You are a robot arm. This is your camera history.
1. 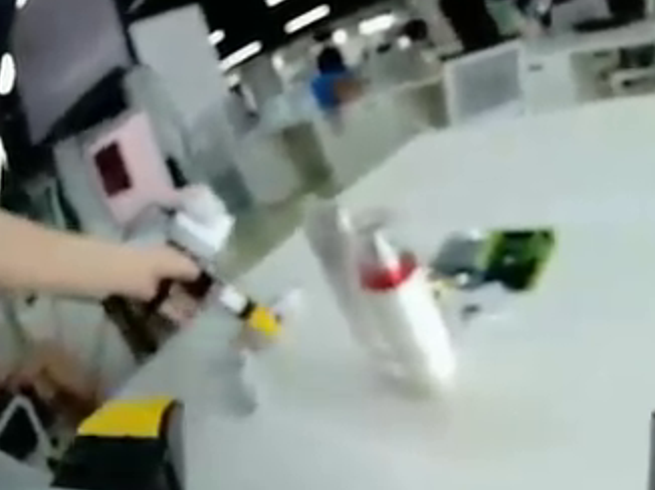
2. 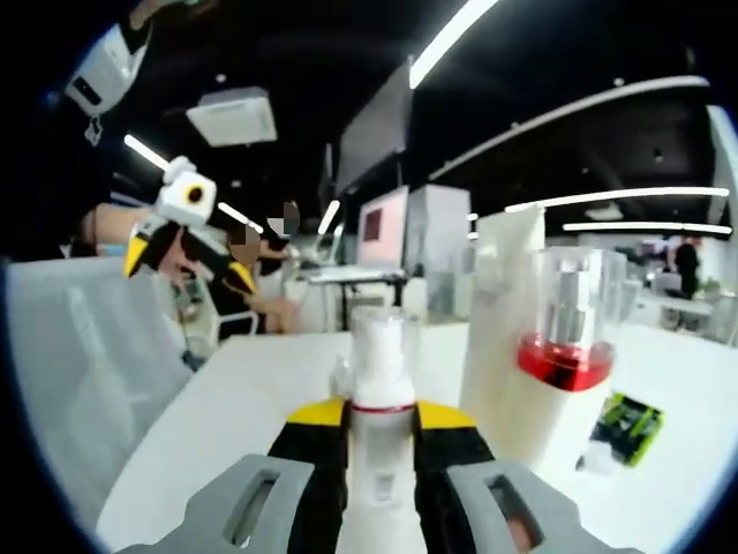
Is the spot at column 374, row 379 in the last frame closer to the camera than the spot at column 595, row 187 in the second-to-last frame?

yes

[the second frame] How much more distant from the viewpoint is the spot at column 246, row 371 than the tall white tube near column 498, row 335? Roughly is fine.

0.20 m

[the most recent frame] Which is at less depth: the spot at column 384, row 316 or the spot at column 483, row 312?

the spot at column 384, row 316

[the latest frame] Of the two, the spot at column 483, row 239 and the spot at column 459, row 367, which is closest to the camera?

the spot at column 483, row 239

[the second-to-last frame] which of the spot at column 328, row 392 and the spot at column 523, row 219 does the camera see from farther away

the spot at column 523, row 219

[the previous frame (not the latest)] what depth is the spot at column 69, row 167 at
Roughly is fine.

3.64 m

